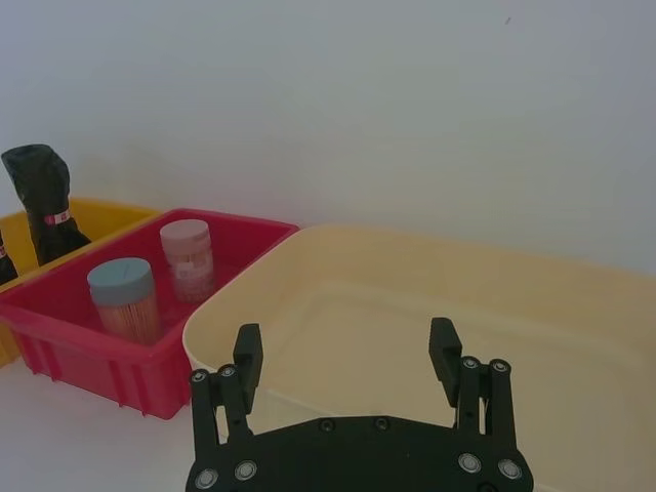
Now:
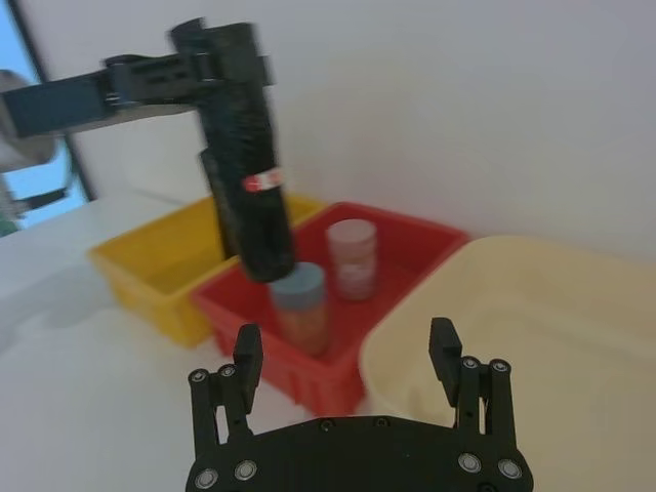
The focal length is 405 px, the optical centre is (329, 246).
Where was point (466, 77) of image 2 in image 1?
[281, 82]
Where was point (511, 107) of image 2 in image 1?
[320, 108]
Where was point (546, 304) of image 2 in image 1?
[369, 282]
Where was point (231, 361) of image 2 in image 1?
[47, 375]
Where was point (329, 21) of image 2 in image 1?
[149, 26]
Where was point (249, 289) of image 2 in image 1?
[70, 296]
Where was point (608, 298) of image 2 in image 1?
[413, 269]
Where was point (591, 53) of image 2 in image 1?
[373, 64]
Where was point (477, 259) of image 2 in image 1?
[305, 247]
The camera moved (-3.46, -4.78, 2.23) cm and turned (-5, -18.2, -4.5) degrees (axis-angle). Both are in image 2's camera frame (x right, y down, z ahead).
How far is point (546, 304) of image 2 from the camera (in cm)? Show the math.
Match in image 1: (369, 282)
Lens distortion: small
Corrected for the turn = (369, 282) rotated by (5, 18.2, 4.5) degrees = (505, 257)
Shift in y = 257 - 304 = -47 px
Pixels from centre = 257 - 246 = 11 px
Depth = (focal length · move down - pixels from centre · move ahead) / shift = (405 · (-4.78) - 11 · 2.23) / (-47) = (-1935.9 - 24.53) / (-47) = -1960.43 / (-47) = 41.7 cm
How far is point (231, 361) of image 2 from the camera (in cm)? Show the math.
Match in image 1: (47, 375)
Lens distortion: small
Corrected for the turn = (47, 375) rotated by (5, 18.2, 4.5) degrees = (205, 307)
Shift in y = 307 - 361 = -54 px
Pixels from centre = 307 - 246 = 61 px
Depth = (focal length · move down - pixels from centre · move ahead) / shift = (405 · (-4.78) - 61 · 2.23) / (-54) = (-1935.9 - 136.03) / (-54) = -2071.93 / (-54) = 38.4 cm
